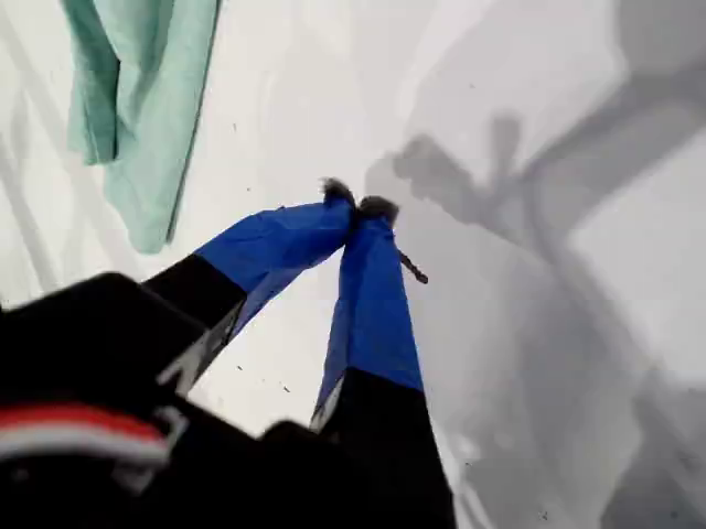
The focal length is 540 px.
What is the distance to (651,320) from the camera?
0.132 metres

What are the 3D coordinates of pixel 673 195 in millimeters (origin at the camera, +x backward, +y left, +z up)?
(-121, -72, 15)

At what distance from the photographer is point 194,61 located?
0.218 metres

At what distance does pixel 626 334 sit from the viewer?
13.7 cm

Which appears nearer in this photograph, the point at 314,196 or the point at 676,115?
the point at 676,115

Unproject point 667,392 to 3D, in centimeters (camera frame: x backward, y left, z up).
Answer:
(-13.4, -7.8, -3.2)

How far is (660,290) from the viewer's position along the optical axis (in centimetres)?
12.9

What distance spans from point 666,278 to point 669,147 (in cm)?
3.0

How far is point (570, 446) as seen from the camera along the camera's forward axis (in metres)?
0.155

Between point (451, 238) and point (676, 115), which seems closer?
point (676, 115)

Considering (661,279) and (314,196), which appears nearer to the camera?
(661,279)

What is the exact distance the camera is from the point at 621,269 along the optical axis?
0.438 feet

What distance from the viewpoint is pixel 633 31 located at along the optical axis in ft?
0.385

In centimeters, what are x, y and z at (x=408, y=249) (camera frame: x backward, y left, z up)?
(-17.5, -1.9, 0.5)

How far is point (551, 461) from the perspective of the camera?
16.0cm

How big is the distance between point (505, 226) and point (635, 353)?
4.6 centimetres

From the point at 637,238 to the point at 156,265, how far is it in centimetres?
24.2

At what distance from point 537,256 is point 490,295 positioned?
1.9 cm

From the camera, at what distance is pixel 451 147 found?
0.153 metres

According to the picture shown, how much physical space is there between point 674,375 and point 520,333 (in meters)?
0.039

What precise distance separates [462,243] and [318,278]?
61mm
